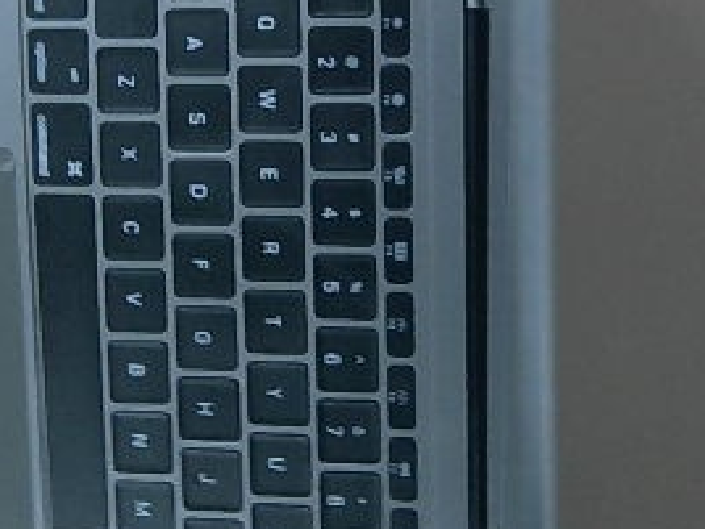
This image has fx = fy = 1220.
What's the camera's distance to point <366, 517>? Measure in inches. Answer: It's 12.7in away.
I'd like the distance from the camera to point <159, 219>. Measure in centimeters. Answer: 31.8cm, roughly.
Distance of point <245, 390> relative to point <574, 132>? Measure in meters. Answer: I get 0.108m.
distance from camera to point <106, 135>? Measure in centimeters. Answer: Estimated at 31.8cm.
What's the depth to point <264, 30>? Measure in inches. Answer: It's roughly 12.0in from the lens.
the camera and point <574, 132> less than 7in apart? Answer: no
